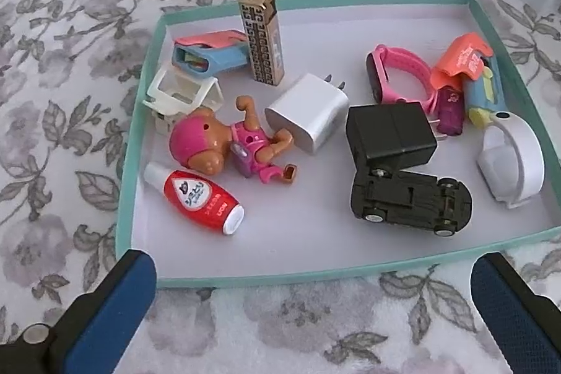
**For someone standing in front of the camera and facing it, is the black toy car to their left or right?**
Left

**Counting pixel columns from the left edge, does the pink watch sit in a lower-numbered column than the red bottle at pixel <198, 198>?**
No

**If the red bottle at pixel <198, 198> were mistakenly moved to exactly where the pink watch is, would it shift to the left or right?**
Right

